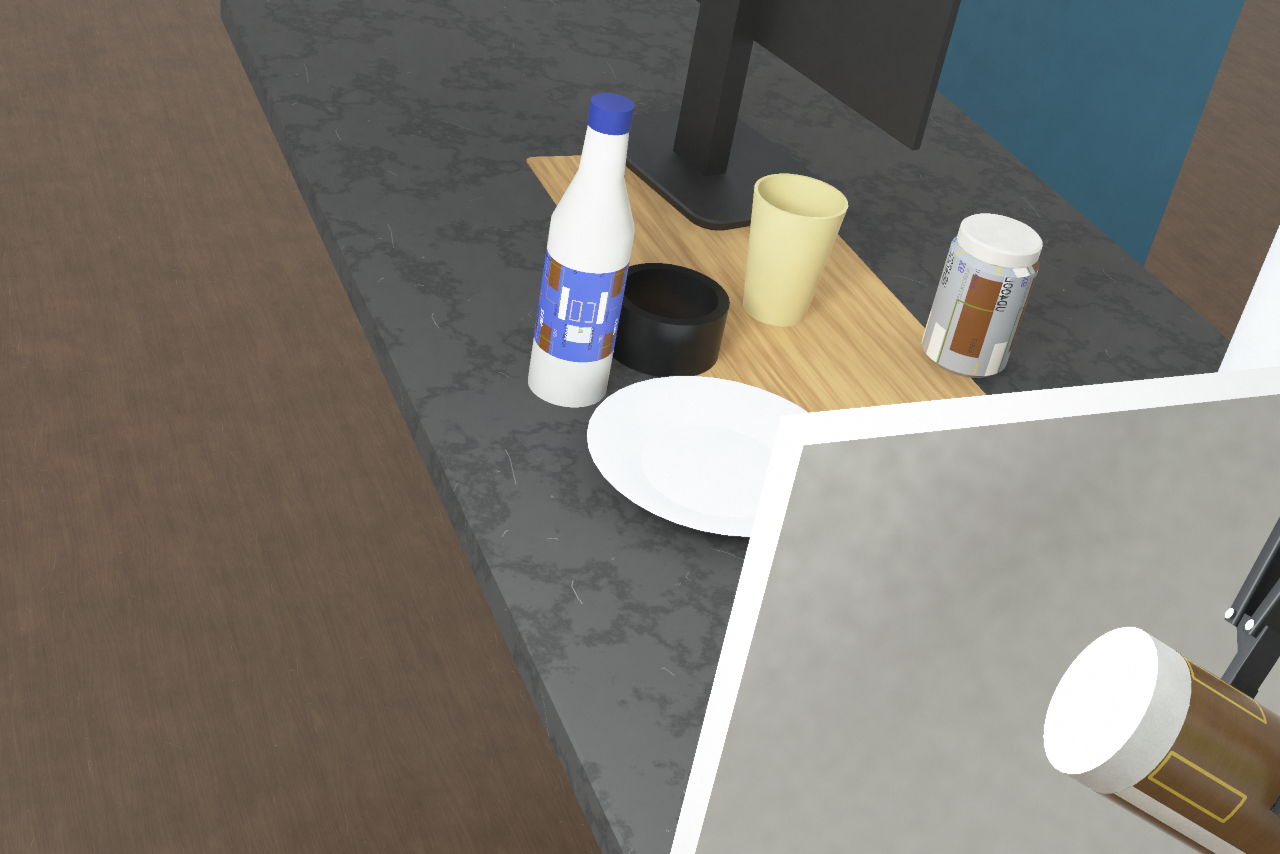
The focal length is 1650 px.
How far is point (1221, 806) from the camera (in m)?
0.56
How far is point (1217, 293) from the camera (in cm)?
331.8
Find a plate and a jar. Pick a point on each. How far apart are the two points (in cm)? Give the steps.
Plate: at (689, 448), depth ≈ 119.4 cm
Jar: at (982, 295), depth ≈ 129.9 cm
Gap across the image ≈ 26.3 cm
Depth gap = 129.9 - 119.4 = 10.5 cm
Total distance = √(gap across the image² + depth gap²) = √(26.3² + 10.5²) = 28.3 cm
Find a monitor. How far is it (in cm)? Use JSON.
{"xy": [818, 42], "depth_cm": 142.1}
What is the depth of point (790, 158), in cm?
161.9
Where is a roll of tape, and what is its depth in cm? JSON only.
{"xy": [670, 337], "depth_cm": 125.4}
